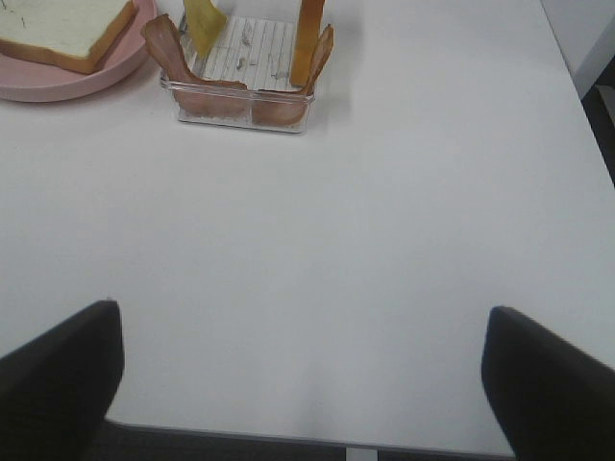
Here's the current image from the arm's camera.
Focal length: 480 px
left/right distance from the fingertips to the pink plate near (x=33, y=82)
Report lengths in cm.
left: 24.6
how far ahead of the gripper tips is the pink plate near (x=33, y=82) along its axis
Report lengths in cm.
36.5
